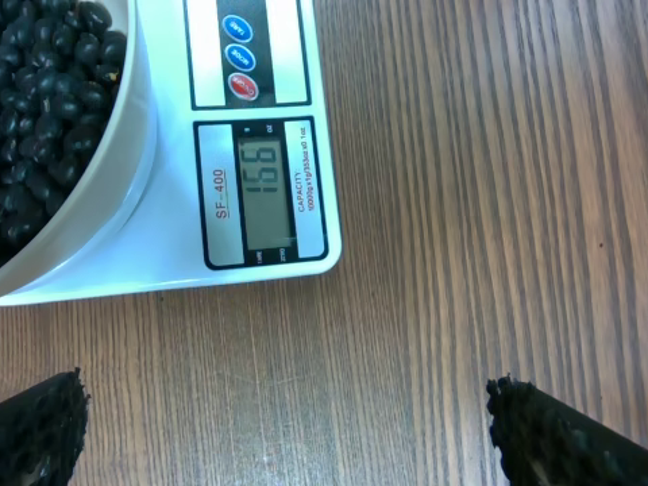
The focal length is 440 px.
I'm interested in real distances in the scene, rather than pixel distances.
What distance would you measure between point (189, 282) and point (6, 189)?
3.07 inches

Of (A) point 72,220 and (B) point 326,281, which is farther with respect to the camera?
(B) point 326,281

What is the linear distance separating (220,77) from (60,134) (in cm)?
7.7

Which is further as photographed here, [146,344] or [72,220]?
[146,344]

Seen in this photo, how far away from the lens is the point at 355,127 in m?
0.227

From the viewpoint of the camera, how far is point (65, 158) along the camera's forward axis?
6.08 inches

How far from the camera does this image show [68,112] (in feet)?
0.508

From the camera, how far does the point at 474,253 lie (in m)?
0.227

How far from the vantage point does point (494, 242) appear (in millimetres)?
228

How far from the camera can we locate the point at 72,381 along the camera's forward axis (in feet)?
0.290

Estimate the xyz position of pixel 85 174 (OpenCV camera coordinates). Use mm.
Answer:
(-62, -18, 110)

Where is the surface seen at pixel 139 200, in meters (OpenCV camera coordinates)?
(-0.082, -0.019, 0.191)

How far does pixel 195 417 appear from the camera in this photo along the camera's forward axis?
206 millimetres

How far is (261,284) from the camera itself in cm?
21.5

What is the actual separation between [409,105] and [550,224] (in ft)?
0.312

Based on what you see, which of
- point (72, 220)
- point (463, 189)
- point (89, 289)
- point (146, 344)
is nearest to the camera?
point (72, 220)

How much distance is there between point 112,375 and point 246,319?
0.228 feet

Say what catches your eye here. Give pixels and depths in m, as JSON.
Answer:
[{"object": "scale", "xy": [258, 81], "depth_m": 0.206}, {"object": "table", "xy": [515, 203], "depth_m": 0.231}]
